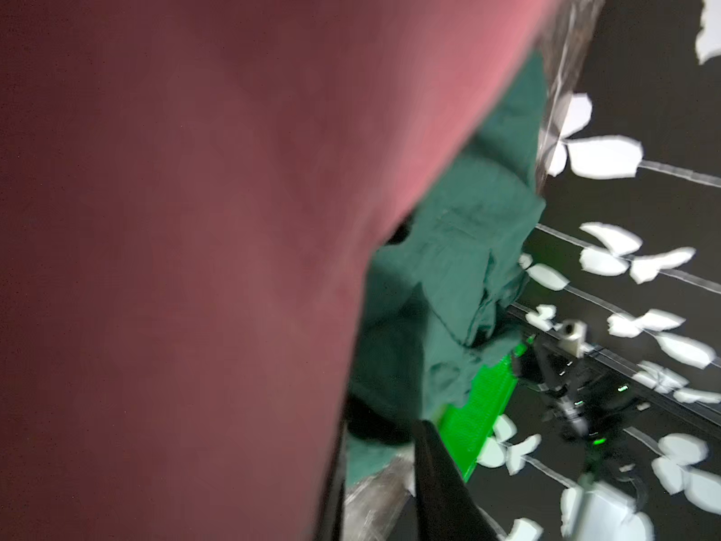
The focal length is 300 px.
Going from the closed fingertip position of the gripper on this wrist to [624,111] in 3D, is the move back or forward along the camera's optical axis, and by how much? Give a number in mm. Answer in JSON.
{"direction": "forward", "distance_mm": 254}

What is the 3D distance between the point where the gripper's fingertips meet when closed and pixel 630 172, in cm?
51.6

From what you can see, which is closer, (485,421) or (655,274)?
(655,274)

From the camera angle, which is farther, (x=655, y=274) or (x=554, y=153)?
(x=655, y=274)

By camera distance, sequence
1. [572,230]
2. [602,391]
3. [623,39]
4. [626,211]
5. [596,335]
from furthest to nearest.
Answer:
1. [596,335]
2. [572,230]
3. [602,391]
4. [626,211]
5. [623,39]

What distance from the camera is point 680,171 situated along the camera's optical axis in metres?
0.364

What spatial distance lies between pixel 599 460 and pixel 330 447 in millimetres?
610

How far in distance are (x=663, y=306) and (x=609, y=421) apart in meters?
0.237

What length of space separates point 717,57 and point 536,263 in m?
0.469

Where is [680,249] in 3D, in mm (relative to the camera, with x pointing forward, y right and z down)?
(443, 499, -30)

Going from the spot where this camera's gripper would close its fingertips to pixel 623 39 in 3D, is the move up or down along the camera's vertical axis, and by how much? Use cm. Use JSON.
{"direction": "up", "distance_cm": 27.7}

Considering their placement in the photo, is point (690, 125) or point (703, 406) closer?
point (690, 125)

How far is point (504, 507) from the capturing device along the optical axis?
2.638 ft

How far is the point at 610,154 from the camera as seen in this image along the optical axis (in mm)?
402

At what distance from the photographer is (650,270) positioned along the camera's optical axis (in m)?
0.508

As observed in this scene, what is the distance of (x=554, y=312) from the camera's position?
80.7 cm

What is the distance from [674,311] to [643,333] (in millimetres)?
125

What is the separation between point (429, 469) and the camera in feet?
0.249

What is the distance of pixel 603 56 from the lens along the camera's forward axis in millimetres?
321

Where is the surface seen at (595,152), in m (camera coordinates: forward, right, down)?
(0.413, 0.338, -0.159)

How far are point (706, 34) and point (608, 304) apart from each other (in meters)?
0.523

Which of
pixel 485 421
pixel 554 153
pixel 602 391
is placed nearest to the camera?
pixel 554 153

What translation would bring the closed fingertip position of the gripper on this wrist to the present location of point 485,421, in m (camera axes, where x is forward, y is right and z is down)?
(0.593, 0.284, 0.277)

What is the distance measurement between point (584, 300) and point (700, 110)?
1.544 ft

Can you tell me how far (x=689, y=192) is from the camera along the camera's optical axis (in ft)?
1.229

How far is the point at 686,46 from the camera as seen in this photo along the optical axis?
276 millimetres

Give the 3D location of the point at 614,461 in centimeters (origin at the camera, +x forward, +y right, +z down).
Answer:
(47.5, 41.2, 29.0)
